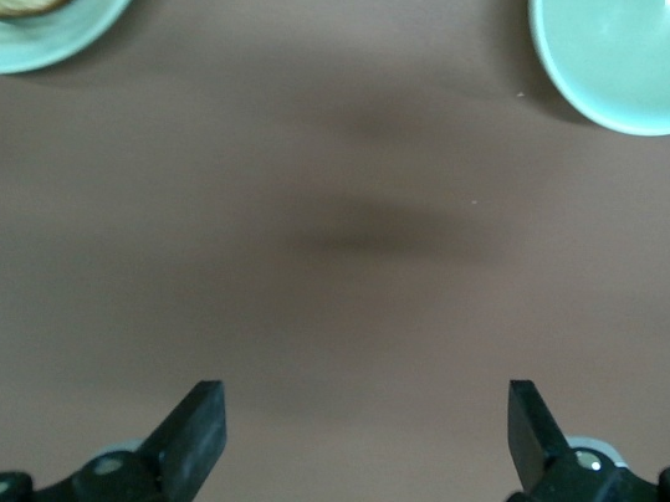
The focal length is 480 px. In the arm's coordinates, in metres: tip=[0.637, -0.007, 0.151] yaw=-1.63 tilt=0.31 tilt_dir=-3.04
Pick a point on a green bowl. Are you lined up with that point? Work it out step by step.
Green bowl: pixel (660, 4)
Where the gripper would land: (368, 212)
Error right in the image ~ 0.163 m
Error up in the image ~ 0.121 m
Image right, in the arm's axes = (cos(yaw), sin(yaw)) = (cos(-1.63), sin(-1.63)) = (-0.059, -0.998)
Image up, in the arm's axes = (-sin(yaw), cos(yaw)) = (0.998, -0.059)
Move = error right * image right + error up * image up = 0.163 * (-0.059, -0.998) + 0.121 * (0.998, -0.059) = (0.111, -0.170) m
Target = tip + move = (0.637, -0.007) + (0.111, -0.170) = (0.748, -0.177) m
Distance to move = sqrt(0.111**2 + (-0.170)**2) = 0.203 m
Lined up (within 0.02 m)? 0.203 >= 0.02, so no
